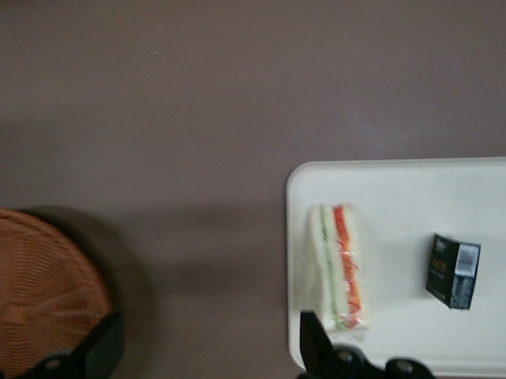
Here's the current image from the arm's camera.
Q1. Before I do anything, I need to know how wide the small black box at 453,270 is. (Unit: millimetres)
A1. About 53 millimetres.

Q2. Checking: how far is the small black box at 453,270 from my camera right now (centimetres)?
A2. About 32.8 centimetres.

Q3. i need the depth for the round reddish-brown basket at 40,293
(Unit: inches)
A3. About 15.8 inches.

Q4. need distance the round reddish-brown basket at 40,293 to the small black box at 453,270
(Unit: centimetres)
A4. About 50.3 centimetres.

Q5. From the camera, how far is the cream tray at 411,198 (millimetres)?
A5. About 378 millimetres.

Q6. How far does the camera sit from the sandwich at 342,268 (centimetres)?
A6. About 35.5 centimetres.

